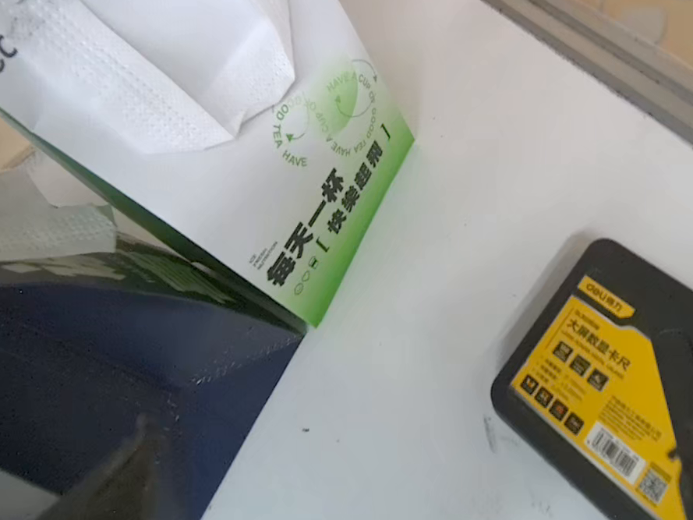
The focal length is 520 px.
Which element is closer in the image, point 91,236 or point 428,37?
point 91,236

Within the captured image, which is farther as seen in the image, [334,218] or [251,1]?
[334,218]

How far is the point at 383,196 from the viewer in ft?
1.042

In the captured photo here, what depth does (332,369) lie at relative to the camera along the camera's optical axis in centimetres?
29.3

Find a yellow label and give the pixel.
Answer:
[595,383]

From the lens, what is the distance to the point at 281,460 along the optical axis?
0.934 ft

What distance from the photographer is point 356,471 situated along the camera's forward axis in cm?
26.8

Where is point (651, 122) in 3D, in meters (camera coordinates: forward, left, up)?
(0.284, -0.181, 0.075)

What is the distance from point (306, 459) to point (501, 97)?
0.748 feet

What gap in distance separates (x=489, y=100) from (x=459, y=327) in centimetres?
14.5

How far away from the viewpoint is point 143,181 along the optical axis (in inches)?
7.89

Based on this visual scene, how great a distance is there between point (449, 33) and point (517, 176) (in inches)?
5.14

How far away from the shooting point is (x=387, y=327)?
0.289 meters

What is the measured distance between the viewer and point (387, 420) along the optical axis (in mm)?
270

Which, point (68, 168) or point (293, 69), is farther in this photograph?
point (293, 69)

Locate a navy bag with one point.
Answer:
(70, 362)

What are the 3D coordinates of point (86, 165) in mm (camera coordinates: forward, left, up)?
(187, 87, 31)

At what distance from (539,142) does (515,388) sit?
145 mm

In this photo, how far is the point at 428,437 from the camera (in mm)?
259
